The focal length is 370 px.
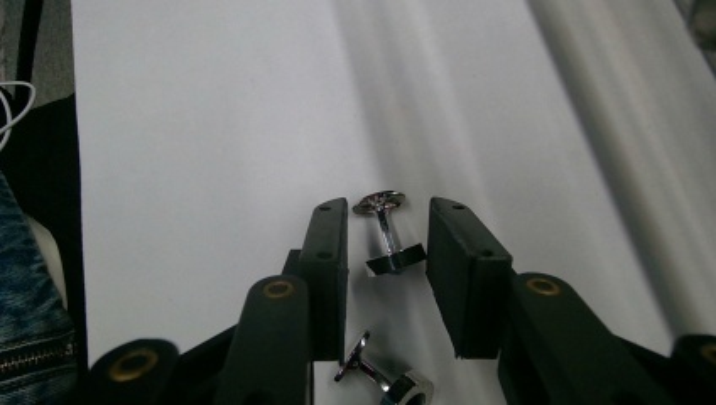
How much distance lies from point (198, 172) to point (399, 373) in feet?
0.306

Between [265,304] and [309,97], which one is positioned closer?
[265,304]

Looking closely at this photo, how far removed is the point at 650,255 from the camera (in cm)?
11.6

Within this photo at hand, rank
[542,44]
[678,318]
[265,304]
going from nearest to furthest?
[265,304]
[678,318]
[542,44]

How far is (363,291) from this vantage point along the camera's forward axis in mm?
116

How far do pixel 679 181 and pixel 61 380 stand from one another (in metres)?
0.270

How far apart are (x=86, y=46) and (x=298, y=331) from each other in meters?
0.149

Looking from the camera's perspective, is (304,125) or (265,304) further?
(304,125)

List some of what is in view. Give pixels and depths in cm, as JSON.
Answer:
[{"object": "silver cufflink", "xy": [384, 232], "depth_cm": 11.8}]

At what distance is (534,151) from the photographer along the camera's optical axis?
125mm

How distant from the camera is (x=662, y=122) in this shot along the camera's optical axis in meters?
0.126

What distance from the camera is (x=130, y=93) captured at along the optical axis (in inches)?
5.32

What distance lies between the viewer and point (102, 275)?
0.120m

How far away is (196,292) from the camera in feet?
0.386

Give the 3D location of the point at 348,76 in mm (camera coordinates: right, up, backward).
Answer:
(-3, 46, -134)

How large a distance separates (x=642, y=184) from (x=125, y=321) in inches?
6.87

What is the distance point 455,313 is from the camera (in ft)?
0.255

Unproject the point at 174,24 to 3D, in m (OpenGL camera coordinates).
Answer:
(-0.071, 0.069, -0.142)
